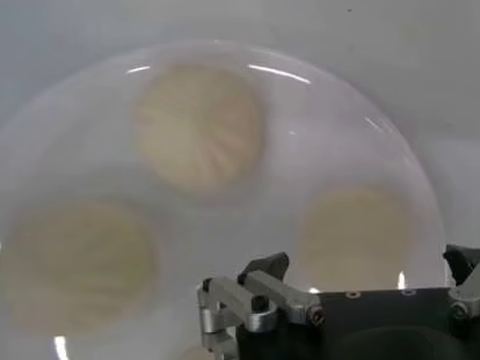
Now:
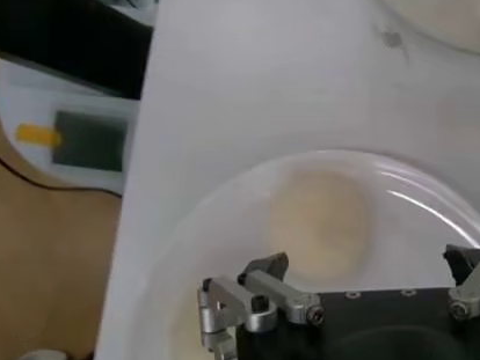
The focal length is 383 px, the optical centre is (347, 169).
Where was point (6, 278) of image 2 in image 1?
out of view
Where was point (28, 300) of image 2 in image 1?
out of view
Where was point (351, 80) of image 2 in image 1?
out of view
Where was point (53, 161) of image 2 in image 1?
out of view
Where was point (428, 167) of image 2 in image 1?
[331, 71]
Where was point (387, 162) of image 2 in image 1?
[284, 58]
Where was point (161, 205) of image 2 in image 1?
out of view
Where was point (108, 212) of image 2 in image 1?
out of view
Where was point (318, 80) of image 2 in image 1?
out of view
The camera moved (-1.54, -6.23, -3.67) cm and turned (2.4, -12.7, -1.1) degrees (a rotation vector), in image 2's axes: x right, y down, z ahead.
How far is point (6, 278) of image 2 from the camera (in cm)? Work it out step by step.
In image 1: out of view, so can't triangulate
Depth by eye ≈ 101.4 cm
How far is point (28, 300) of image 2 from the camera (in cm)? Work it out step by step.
In image 1: out of view, so can't triangulate
Depth by eye ≈ 100.9 cm
